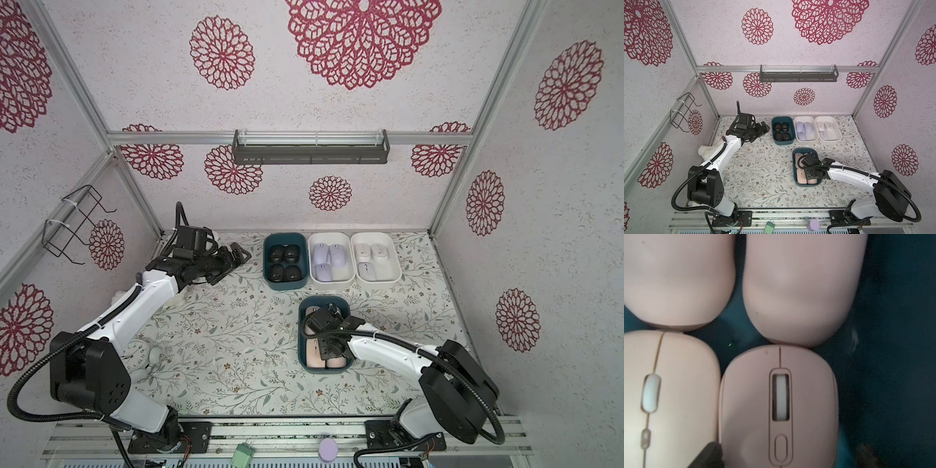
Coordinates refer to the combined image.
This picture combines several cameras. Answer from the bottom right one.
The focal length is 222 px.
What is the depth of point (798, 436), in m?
0.091
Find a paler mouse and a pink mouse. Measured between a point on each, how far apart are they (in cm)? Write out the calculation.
Paler mouse: at (646, 411), depth ≈ 9.4 cm
Pink mouse: at (778, 405), depth ≈ 9.3 cm
Offset in the image plane ≈ 5.6 cm
Depth offset = 9.4 − 9.3 = 0.1 cm
Straight-line distance = √(offset in the image plane² + depth offset²) = √(5.6² + 0.1²) = 5.6 cm
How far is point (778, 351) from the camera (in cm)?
9.9
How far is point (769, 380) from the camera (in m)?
0.095
